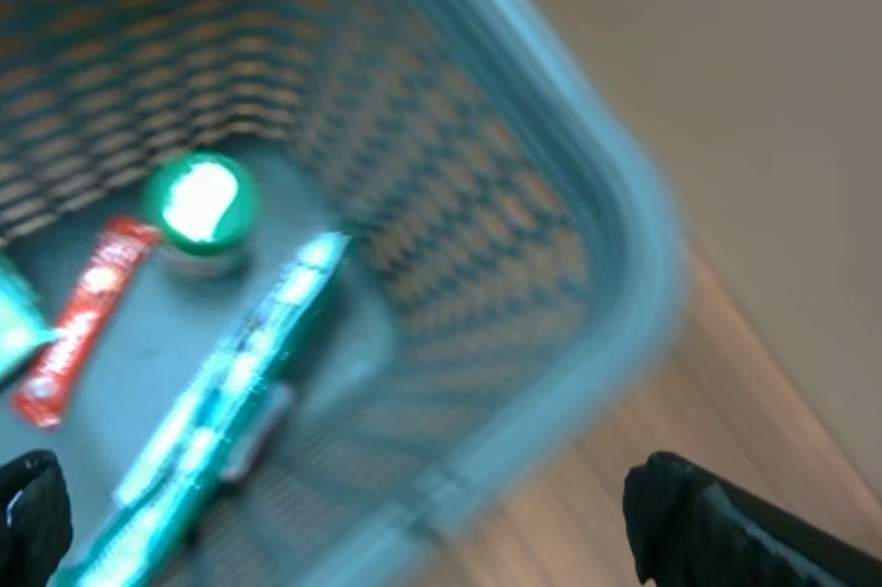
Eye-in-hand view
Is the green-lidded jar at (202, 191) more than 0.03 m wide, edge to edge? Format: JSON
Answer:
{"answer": true}
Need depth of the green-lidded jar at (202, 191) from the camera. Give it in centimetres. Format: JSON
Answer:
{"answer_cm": 38.2}
